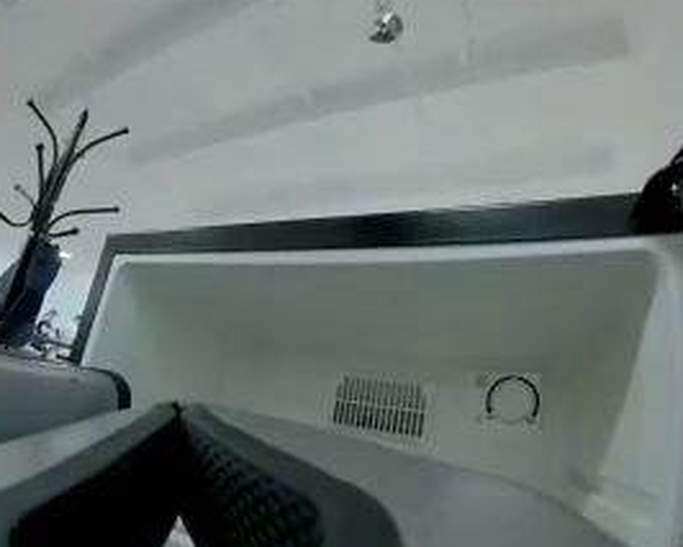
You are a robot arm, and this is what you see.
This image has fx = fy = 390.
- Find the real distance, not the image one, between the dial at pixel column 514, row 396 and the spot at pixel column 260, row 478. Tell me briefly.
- 389 millimeters
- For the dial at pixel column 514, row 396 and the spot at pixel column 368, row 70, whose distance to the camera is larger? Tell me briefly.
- Farther: the spot at pixel column 368, row 70
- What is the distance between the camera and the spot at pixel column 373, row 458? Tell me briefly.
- I'd estimate 84 millimeters.
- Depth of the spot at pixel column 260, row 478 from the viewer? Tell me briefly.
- Roughly 76 millimeters from the viewpoint.
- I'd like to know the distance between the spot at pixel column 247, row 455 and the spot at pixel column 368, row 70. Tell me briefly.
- Somewhere around 3810 millimeters.
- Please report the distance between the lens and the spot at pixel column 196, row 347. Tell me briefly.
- 405 millimeters or so.
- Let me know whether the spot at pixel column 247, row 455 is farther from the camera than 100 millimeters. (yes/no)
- no
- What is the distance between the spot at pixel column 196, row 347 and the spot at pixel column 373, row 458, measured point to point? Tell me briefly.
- Roughly 362 millimeters.
